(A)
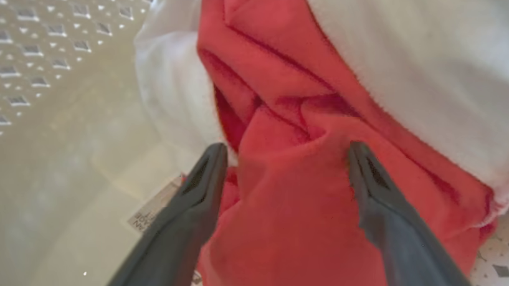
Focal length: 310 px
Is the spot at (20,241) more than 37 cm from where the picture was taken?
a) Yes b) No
b
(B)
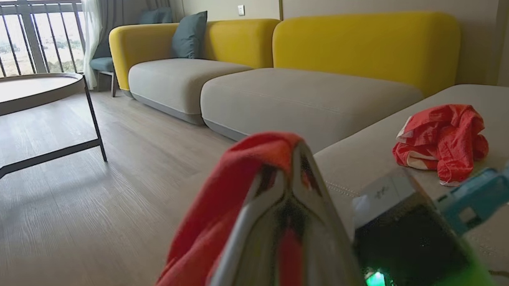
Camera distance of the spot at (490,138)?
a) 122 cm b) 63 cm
b
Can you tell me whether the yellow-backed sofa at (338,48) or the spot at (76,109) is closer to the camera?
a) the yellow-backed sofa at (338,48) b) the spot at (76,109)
a
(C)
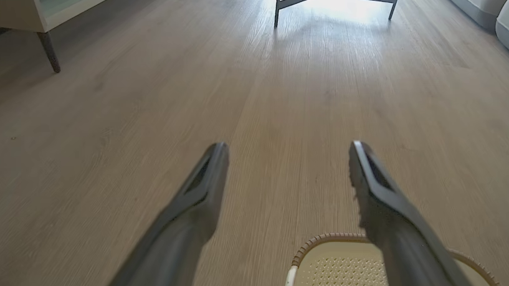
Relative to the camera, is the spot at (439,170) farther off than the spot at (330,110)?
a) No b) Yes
a
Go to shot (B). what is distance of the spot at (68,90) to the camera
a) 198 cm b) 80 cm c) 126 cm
c
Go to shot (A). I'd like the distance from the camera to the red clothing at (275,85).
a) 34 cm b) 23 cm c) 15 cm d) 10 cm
d
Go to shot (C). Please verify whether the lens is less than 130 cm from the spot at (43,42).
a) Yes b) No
a
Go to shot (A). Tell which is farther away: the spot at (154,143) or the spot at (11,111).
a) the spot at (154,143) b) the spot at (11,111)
a
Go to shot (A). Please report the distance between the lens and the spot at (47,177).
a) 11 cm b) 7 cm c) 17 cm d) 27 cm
c
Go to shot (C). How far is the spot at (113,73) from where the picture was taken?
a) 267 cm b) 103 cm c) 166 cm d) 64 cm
b
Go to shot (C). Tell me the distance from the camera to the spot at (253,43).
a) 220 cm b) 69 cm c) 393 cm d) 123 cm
d
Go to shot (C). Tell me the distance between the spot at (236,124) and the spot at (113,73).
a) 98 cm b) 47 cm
b
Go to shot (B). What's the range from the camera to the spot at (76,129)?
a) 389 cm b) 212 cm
b
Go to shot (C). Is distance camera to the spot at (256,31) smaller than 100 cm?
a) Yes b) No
b
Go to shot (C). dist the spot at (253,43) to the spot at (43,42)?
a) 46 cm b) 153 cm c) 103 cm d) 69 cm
d
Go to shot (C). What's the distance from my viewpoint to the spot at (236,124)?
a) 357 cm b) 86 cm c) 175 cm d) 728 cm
b
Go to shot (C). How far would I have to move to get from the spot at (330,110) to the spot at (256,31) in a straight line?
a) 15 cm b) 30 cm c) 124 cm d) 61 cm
d
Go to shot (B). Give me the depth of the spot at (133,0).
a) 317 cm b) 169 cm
a
